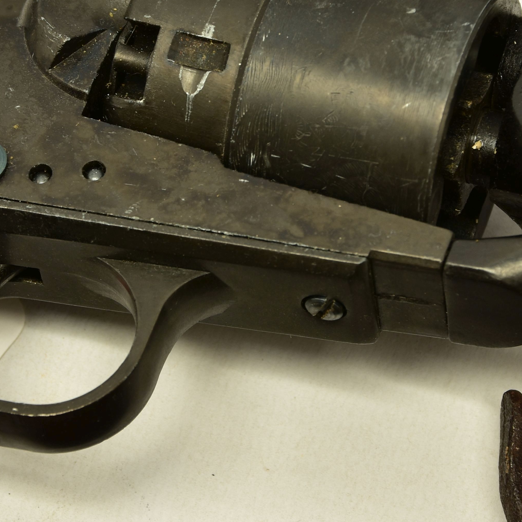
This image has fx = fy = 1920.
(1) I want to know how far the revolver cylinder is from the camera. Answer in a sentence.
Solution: Its depth is about 26.5 cm.
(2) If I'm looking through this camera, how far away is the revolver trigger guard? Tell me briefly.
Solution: 27.8 cm.
